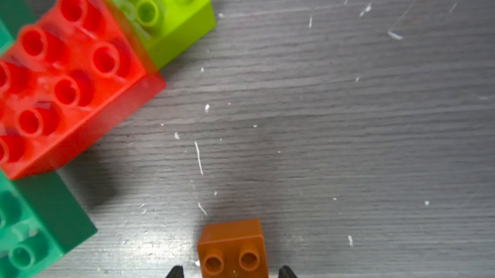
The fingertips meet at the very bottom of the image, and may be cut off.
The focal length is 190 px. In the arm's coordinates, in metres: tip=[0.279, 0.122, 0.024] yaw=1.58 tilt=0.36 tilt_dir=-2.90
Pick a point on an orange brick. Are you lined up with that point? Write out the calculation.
Orange brick: pixel (234, 264)
Spot straight below the gripper: (235, 275)
Offset right in the picture ~ 0.000 m
Offset up in the picture ~ 0.010 m
Picture right, in the arm's axes = (cos(yaw), sin(yaw)) = (cos(1.58), sin(1.58)) = (-0.009, 1.000)
Picture up, in the arm's axes = (-sin(yaw), cos(yaw)) = (-1.000, -0.009)
Move = offset right * picture right + offset up * picture up = 0.000 * (-0.009, 1.000) + 0.010 * (-1.000, -0.009) = (-0.010, 0.000) m
Goal = tip + move = (0.279, 0.122) + (-0.010, 0.000) = (0.269, 0.122) m
Length of the move = sqrt((-0.010)**2 + 0.000**2) = 0.010 m
Lined up (within 0.02 m)? 0.010 < 0.02, so yes
